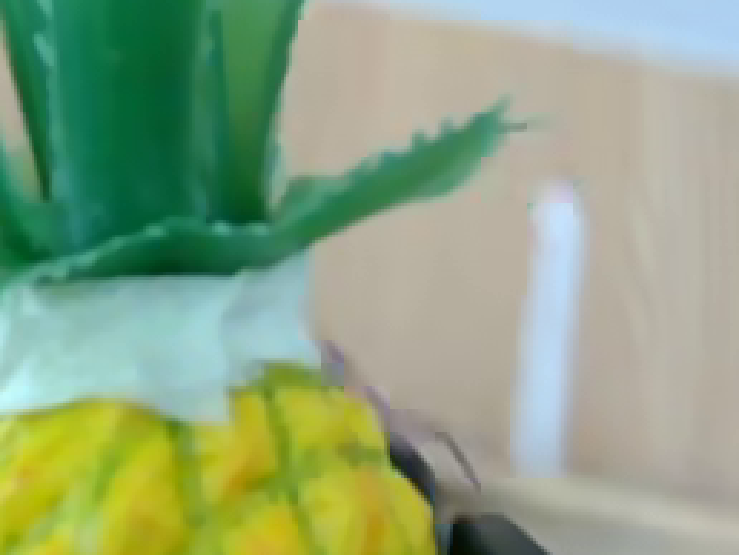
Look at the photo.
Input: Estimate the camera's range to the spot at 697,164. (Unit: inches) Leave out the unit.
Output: 13.3
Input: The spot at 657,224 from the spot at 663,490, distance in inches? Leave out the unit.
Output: 3.1
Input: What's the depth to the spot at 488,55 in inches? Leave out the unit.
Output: 13.6
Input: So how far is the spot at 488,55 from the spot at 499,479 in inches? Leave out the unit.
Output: 5.4
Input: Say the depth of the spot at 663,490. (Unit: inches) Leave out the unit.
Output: 11.6
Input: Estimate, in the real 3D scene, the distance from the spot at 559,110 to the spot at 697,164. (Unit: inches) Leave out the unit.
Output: 1.7
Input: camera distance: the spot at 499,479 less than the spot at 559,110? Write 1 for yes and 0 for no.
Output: 1
